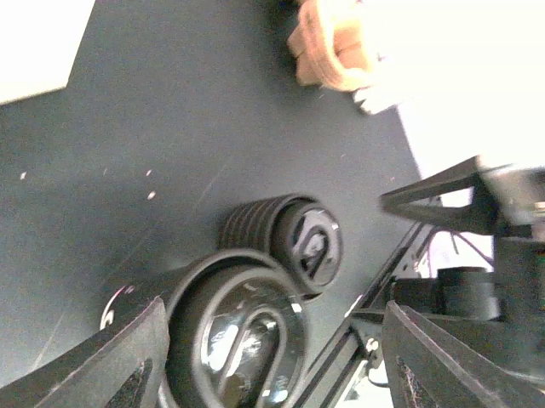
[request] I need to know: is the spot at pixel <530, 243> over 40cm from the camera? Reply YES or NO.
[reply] NO
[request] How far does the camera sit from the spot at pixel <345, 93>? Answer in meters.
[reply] 0.480m
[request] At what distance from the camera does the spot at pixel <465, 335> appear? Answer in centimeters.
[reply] 15.0cm
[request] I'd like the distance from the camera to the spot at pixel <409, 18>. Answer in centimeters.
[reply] 57.3cm
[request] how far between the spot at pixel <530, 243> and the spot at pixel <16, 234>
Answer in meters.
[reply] 0.275m
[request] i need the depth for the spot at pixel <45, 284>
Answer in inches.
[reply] 7.7in
